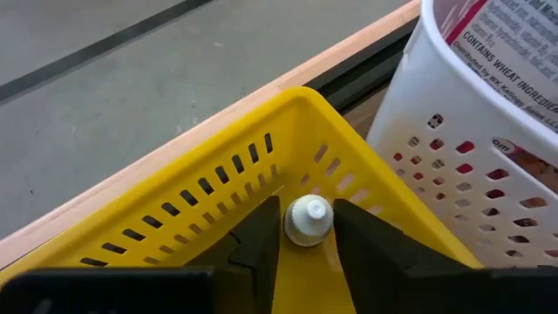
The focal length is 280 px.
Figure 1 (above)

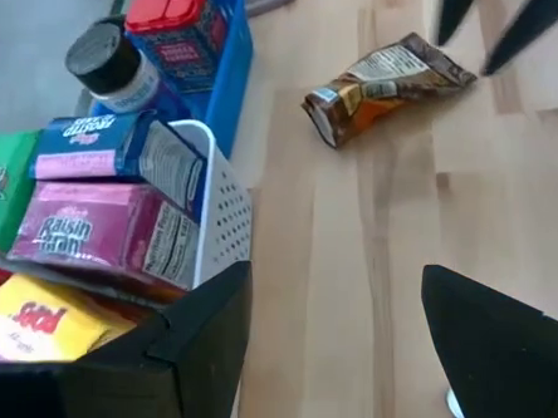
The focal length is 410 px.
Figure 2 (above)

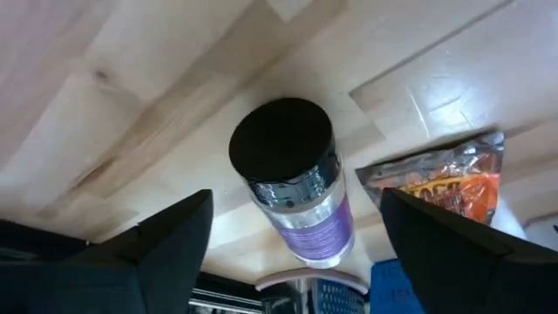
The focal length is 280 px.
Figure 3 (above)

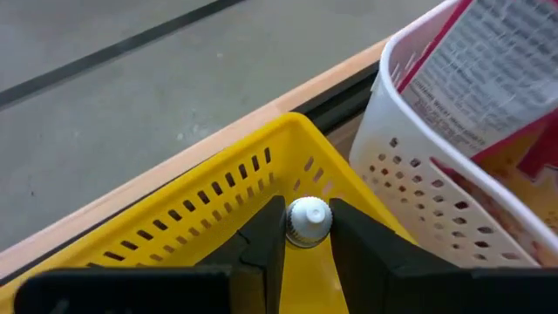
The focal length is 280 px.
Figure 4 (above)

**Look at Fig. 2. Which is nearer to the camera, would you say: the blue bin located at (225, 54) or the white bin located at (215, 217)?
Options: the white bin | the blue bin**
the white bin

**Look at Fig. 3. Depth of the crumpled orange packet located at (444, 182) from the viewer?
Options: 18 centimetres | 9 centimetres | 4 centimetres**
18 centimetres

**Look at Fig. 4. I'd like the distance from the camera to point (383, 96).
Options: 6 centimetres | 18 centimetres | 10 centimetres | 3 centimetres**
10 centimetres

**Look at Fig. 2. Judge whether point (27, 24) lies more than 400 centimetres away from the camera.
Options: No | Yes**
No

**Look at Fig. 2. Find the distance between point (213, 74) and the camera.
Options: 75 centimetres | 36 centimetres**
36 centimetres

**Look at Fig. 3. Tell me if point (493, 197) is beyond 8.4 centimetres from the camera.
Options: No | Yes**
Yes

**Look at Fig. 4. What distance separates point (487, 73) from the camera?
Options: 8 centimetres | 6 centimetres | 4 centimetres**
8 centimetres

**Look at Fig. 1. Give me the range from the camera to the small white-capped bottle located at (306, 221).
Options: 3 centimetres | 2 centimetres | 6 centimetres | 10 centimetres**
10 centimetres

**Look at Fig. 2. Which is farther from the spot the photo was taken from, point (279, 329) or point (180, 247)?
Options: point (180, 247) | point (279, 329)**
point (279, 329)

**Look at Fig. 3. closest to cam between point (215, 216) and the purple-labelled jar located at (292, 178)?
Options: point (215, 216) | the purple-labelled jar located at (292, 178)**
the purple-labelled jar located at (292, 178)

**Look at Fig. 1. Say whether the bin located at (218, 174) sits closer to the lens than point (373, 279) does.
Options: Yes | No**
No

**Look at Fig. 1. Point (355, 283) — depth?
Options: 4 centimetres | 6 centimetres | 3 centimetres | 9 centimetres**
9 centimetres

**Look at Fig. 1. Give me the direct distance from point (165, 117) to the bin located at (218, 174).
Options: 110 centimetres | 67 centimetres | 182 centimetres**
110 centimetres

